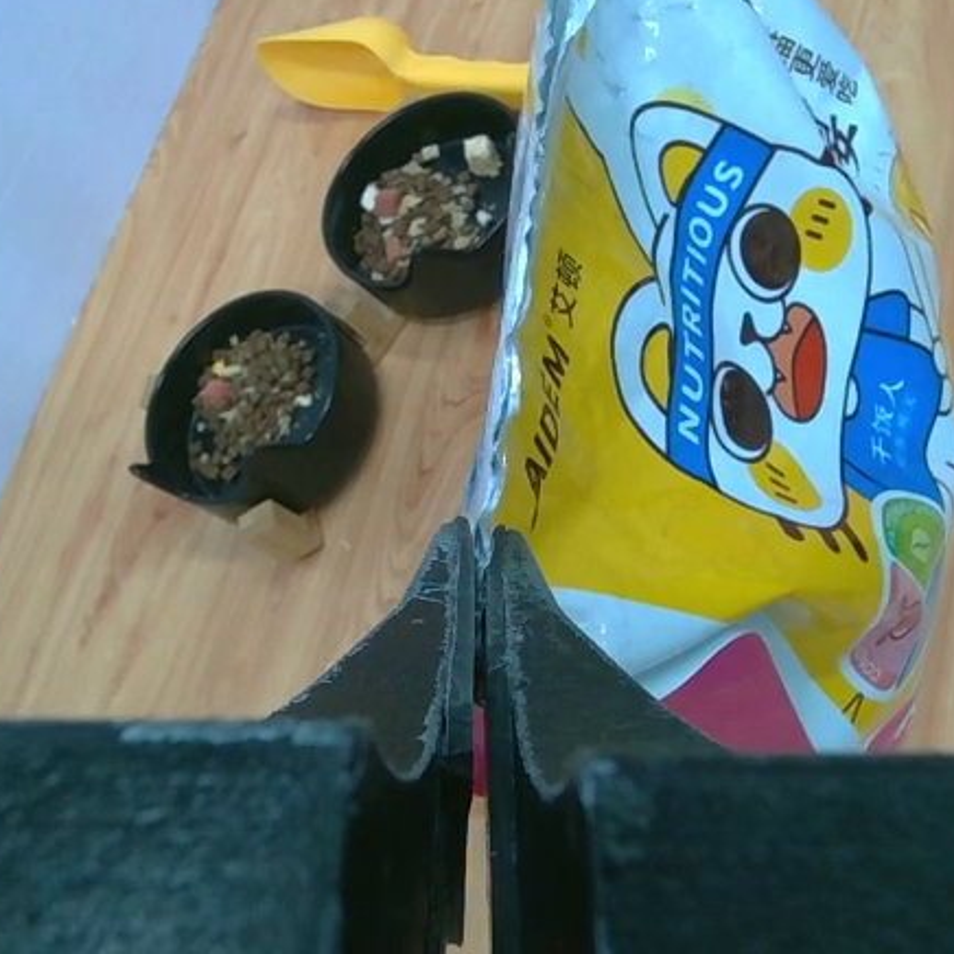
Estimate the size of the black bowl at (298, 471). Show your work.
Real span ≈ 12.9 cm
Edges: (218, 514), (312, 300)
Apparent span = √((312 - 218)² + (514 - 300)²) = 234 px
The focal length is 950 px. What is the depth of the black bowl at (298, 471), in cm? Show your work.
Distance = focal length · real span / apparent span = 950 · 12.9 / 234 = 52.4 cm
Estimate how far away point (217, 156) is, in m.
0.691
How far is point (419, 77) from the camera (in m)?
0.578
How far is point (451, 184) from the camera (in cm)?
53.9
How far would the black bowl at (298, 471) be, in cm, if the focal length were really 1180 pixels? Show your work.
Distance = focal length · real span / apparent span = 1180 · 12.9 / 234 = 65.1 cm
